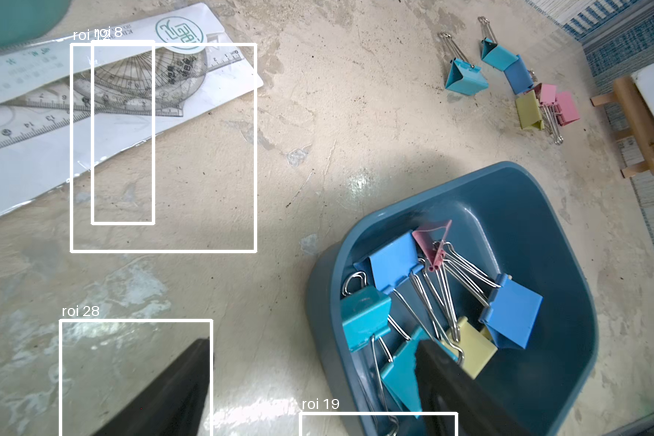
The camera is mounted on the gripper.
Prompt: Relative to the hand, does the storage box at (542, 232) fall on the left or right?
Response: right

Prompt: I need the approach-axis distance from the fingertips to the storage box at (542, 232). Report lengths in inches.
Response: 5.1 inches

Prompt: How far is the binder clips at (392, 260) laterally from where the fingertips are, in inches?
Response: right 2.2 inches

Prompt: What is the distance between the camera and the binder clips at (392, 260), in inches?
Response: 7.7 inches

